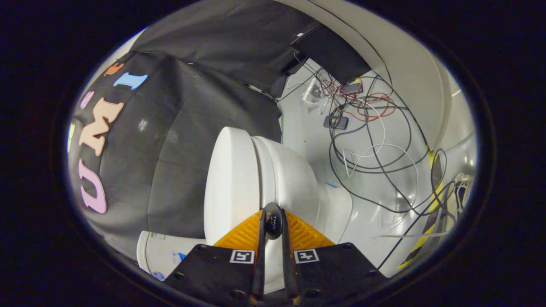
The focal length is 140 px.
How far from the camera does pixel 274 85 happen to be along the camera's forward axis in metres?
0.996

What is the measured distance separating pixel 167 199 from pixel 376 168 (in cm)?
82.8

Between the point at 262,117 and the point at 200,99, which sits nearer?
the point at 200,99

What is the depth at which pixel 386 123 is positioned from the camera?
12.52 inches

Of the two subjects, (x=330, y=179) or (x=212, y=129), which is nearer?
(x=330, y=179)

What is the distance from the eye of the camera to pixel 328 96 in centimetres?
56.0

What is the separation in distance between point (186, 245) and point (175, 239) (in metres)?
0.053

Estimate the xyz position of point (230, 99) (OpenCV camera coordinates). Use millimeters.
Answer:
(-288, -435, 782)

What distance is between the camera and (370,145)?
367 mm

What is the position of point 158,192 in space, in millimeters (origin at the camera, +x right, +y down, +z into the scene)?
(-537, 176, 454)

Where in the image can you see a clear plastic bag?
[313,96]

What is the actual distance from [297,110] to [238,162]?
71.8 centimetres

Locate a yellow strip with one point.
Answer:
(433, 170)

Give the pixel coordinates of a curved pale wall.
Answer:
(409,55)

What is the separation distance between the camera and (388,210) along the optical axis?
25.9 centimetres

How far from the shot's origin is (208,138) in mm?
677

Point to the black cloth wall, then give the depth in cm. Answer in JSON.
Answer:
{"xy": [179, 128], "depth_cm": 58.9}

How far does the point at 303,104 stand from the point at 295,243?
801 mm

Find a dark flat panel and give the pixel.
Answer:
[332,51]

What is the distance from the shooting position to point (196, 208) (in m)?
0.551

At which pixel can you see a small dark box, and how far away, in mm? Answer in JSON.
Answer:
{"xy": [336, 122], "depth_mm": 500}

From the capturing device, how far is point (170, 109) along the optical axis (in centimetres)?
56.4

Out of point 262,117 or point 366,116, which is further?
point 262,117
